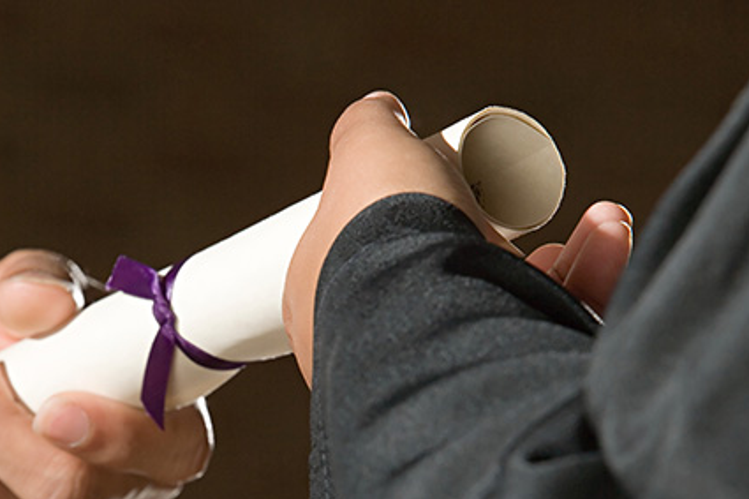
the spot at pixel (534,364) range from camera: 0.653 m
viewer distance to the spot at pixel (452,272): 0.683 m
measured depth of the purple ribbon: 0.919 m
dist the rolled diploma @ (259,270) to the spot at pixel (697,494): 0.287 m
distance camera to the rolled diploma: 0.849 m
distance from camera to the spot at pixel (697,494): 0.600 m
